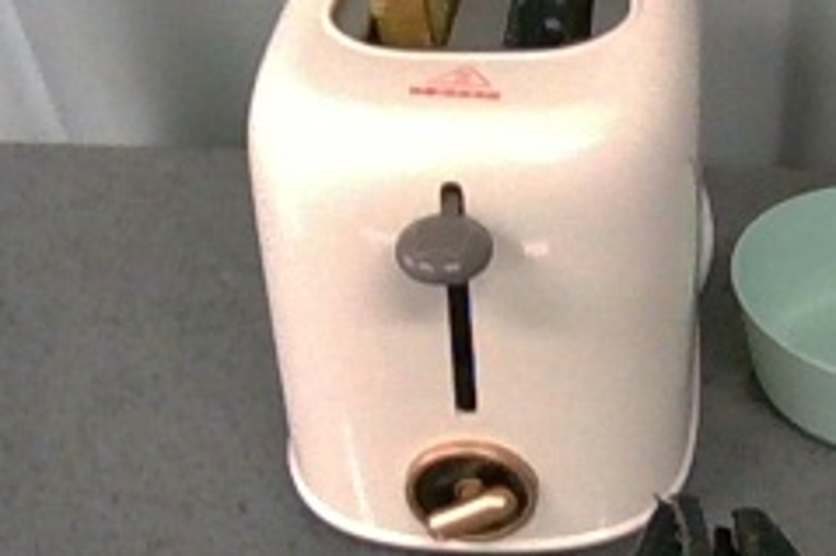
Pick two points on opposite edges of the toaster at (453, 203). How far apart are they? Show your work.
True span ≈ 12.3 cm
Edges: (256, 215), (699, 190)
Span in the image = √((699 - 256)² + (215 - 190)²) = 444 px
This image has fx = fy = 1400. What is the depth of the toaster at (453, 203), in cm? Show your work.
Depth = focal length · true span / span in the image = 1400 · 12.3 / 444 = 38.8 cm
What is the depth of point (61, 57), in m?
0.641
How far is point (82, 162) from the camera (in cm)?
67.7
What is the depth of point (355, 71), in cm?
37.5
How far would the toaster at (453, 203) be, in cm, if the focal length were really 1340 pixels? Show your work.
Depth = focal length · true span / span in the image = 1340 · 12.3 / 444 = 37.1 cm
